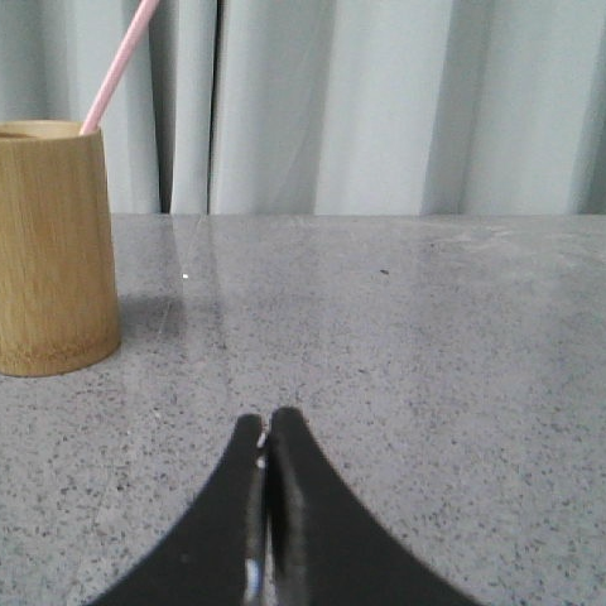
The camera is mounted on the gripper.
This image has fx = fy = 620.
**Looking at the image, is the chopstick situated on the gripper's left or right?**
left

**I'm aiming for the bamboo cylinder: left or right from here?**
left

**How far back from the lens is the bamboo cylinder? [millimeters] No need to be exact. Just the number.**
313

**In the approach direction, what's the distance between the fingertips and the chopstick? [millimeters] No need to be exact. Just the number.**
255

